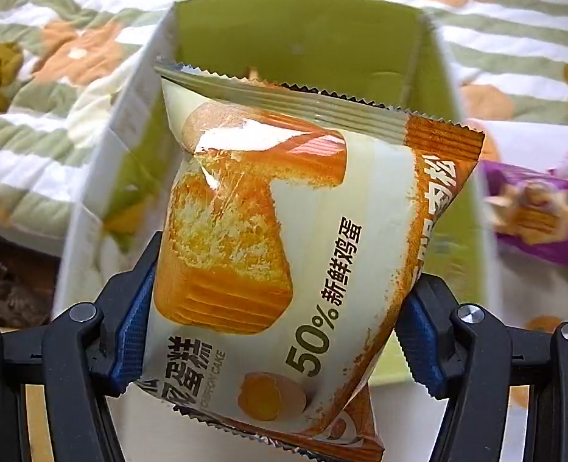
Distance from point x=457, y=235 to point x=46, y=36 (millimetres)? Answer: 920
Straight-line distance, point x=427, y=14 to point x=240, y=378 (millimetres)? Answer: 343
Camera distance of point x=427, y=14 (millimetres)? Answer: 291
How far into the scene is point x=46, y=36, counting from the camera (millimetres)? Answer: 667
